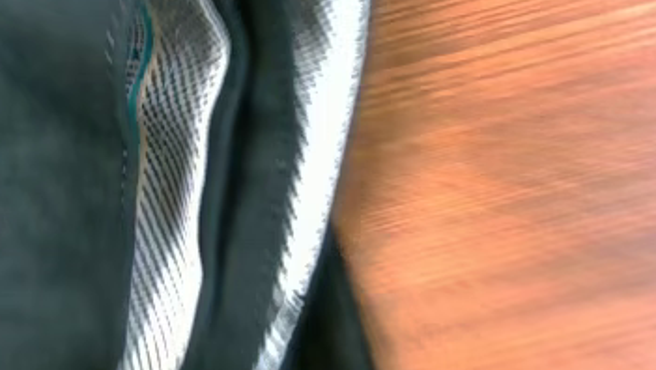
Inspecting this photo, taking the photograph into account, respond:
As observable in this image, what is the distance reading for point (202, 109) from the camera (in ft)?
0.489

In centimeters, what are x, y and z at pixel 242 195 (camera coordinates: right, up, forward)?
(-2.2, -0.3, 15.1)

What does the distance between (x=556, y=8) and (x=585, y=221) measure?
0.052 m

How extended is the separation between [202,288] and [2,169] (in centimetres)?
6.4

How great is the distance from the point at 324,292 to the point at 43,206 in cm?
7.7

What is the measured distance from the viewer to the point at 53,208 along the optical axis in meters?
0.152

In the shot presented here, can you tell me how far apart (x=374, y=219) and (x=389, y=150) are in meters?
0.017

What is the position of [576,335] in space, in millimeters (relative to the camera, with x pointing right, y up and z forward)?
(58, -36, 150)

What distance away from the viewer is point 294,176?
0.149m

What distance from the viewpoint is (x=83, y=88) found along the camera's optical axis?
0.494ft

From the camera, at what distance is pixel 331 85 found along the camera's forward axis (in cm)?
15.0

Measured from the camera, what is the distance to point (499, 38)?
15.6cm

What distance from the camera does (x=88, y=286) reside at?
0.492 ft

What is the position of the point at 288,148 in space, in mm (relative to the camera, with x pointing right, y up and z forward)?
(-10, 9, 150)

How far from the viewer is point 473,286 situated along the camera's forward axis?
151 millimetres

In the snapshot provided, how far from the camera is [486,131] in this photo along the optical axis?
154 mm

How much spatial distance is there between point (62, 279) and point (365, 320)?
79mm
